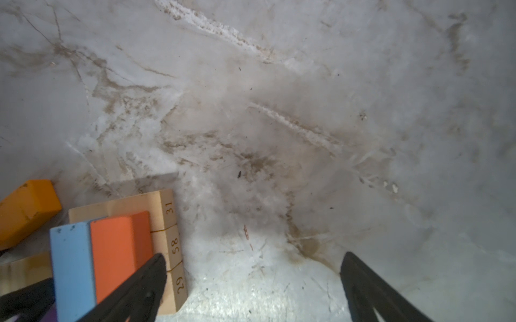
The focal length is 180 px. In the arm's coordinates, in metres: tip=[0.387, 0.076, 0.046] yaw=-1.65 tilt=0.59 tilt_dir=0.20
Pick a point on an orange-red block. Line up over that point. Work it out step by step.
Orange-red block: pixel (121, 235)
Spot straight below the gripper: (260, 242)
Error right in the picture: about -0.079 m
Error up in the picture: about 0.010 m
Picture right, in the arm's axes = (cos(yaw), sin(yaw)) = (cos(-1.65), sin(-1.65)) = (-0.079, -0.997)
Picture up, in the arm's axes = (-sin(yaw), cos(yaw)) = (0.997, -0.079)
Move = error right * picture right + error up * picture up = -0.079 * (-0.079, -0.997) + 0.010 * (0.997, -0.079) = (0.016, 0.078) m
Target = tip + move = (0.387, 0.076) + (0.016, 0.078) = (0.403, 0.154) m
Length of the move = sqrt(0.016^2 + 0.078^2) = 0.080 m
Lined up before the move (within 0.02 m)? 0.080 >= 0.02, so no
